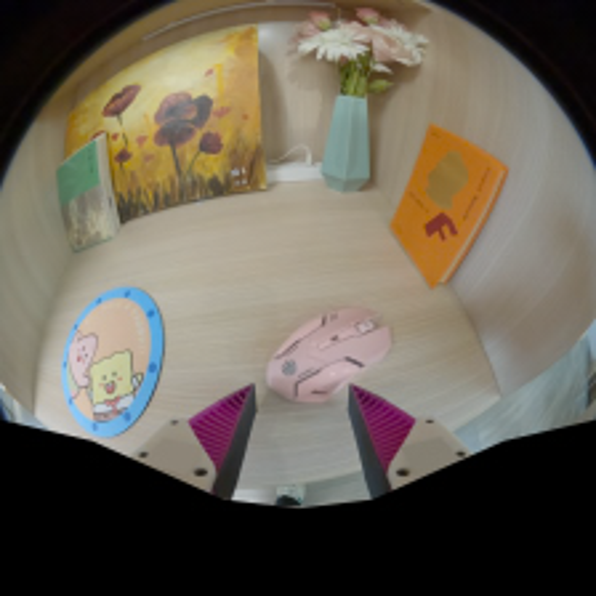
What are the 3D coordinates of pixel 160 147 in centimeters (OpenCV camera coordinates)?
(-25.8, -28.1, 30.7)

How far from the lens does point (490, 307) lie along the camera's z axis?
206 mm

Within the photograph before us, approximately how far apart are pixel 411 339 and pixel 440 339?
0.133ft

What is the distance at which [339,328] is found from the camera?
0.196 metres

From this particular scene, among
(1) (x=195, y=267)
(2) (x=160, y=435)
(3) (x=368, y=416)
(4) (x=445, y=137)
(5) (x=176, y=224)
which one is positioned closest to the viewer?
(2) (x=160, y=435)

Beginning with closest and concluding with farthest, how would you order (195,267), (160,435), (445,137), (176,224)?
1. (160,435)
2. (445,137)
3. (195,267)
4. (176,224)

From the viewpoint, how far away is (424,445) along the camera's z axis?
0.238 ft

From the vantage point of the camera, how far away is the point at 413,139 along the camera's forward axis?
27.6 centimetres

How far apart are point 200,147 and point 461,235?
430 mm

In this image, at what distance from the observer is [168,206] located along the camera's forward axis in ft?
1.282

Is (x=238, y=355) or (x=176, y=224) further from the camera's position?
(x=176, y=224)

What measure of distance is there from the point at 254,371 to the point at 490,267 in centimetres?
28.8

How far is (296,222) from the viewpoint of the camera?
1.170 ft

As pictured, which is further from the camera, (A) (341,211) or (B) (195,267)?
(A) (341,211)

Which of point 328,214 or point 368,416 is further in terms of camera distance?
point 328,214

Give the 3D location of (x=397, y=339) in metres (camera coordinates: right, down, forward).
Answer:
(0.107, 0.045, 0.232)

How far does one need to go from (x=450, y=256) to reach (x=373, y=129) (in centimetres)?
33.5

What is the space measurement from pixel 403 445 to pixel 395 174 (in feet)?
1.416

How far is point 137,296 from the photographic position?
0.865 ft

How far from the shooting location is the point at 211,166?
358 millimetres

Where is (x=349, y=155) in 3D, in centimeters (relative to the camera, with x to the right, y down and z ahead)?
(8.9, -24.5, 34.3)

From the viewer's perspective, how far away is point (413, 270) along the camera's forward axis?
29.7 cm

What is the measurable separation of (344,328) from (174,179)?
1.342ft
